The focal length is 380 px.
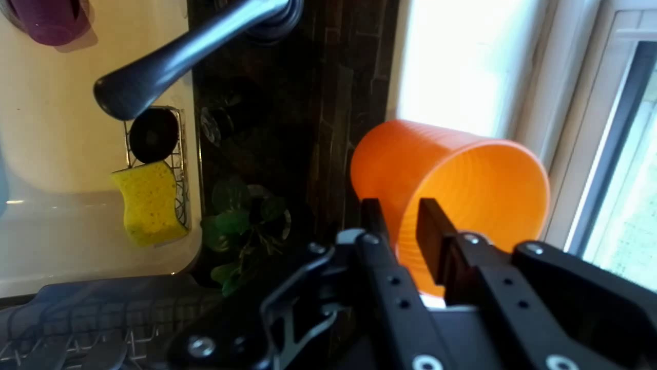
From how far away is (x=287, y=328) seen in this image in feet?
0.330

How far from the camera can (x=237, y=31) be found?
18.9 centimetres

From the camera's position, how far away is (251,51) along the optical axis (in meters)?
0.443

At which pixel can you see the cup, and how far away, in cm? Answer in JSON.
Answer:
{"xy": [394, 154], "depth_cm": 18.2}

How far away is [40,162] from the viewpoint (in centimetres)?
61.3

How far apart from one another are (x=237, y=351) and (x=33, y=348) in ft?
1.556

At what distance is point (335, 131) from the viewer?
0.399 m

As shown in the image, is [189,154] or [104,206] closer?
[189,154]

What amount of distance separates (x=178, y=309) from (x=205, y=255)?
97 mm

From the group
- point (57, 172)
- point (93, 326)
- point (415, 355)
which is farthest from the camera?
point (57, 172)

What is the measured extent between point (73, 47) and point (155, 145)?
0.215 meters

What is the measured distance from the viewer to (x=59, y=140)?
609 millimetres

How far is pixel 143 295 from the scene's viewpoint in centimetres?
49.7

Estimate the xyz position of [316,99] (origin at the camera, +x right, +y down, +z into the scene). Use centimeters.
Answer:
(-1.8, -10.7, 46.4)

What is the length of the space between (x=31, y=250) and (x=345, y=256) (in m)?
0.613

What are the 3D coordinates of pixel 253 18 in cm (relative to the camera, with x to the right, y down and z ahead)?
(-4.0, -8.7, 19.4)

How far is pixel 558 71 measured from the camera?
0.738 feet

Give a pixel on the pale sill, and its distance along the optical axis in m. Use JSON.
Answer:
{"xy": [452, 67], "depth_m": 0.223}

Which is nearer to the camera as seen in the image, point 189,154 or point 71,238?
point 189,154
